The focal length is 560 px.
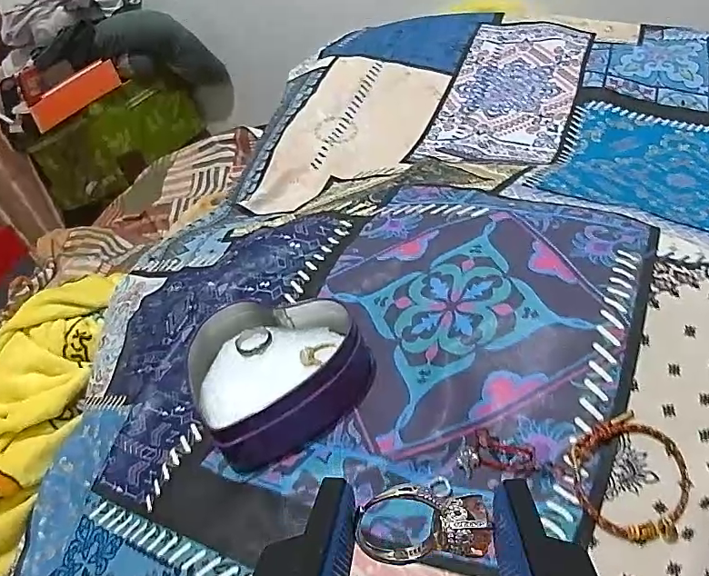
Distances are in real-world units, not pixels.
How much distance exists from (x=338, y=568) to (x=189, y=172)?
3.860 feet

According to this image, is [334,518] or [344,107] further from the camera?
[344,107]

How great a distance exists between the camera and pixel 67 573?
0.267 metres

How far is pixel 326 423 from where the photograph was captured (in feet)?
0.925

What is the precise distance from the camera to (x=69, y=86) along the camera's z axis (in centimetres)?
141.7

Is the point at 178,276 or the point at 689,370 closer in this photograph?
the point at 689,370

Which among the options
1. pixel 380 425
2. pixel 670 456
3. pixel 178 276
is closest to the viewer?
pixel 670 456

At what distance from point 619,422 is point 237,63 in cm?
178.1

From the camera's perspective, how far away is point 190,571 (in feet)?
0.750

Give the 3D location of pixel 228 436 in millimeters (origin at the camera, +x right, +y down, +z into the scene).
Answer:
(-62, 70, 260)

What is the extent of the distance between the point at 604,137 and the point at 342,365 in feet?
1.479

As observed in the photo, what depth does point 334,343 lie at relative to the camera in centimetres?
30.2

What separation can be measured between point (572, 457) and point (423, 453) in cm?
7.1

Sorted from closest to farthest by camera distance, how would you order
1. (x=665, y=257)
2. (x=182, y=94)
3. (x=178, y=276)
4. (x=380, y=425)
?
1. (x=380, y=425)
2. (x=665, y=257)
3. (x=178, y=276)
4. (x=182, y=94)

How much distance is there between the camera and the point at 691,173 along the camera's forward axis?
0.490 metres

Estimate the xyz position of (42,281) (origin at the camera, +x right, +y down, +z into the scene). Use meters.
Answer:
(-0.606, -0.030, 0.970)

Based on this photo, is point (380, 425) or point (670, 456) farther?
point (380, 425)

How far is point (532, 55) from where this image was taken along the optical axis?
68.7 cm

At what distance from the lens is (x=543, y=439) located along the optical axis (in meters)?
0.250

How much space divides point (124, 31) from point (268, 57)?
473mm

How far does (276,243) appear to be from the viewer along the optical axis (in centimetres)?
41.8

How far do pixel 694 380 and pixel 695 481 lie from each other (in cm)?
5.3

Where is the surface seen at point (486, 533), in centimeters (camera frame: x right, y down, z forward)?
(5.5, 10.4, 21.8)
